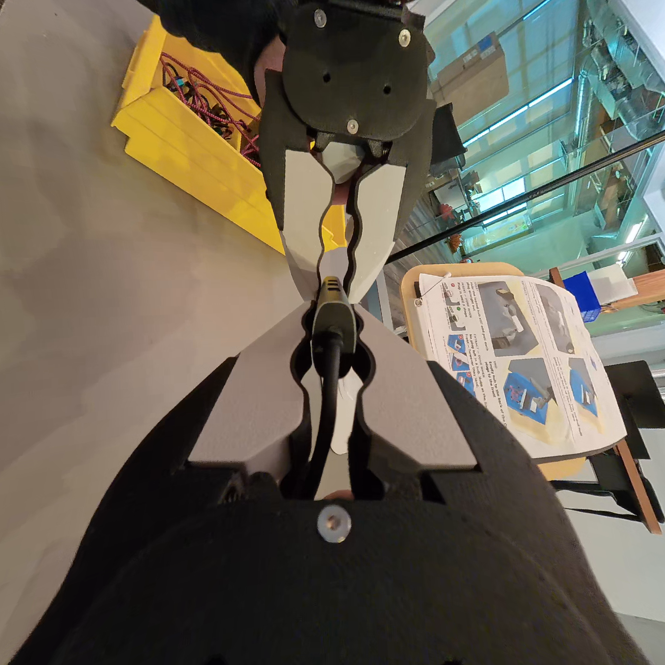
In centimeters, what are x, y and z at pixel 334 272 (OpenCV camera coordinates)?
(0.5, -12.6, 58.8)

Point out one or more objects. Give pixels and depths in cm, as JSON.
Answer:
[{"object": "yellow bin", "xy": [187, 151], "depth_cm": 29.7}]

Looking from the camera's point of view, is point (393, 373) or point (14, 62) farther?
point (14, 62)

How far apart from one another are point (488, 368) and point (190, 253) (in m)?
0.441

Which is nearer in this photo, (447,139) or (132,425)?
(132,425)

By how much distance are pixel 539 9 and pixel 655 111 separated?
8.058ft

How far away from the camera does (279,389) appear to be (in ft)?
0.269

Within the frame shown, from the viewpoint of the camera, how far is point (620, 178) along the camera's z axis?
12.109ft

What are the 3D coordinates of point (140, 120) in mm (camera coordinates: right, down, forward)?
(-185, -204, 269)

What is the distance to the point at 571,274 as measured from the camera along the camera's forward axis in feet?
12.366

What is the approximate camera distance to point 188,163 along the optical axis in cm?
31.1

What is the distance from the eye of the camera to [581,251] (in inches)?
172.97

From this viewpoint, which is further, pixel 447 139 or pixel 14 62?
pixel 447 139

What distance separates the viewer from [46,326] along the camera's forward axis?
216mm

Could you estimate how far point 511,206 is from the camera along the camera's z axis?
165.6cm

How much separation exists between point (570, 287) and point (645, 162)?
10.188ft

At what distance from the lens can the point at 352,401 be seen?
1.685ft

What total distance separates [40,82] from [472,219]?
1.950 m
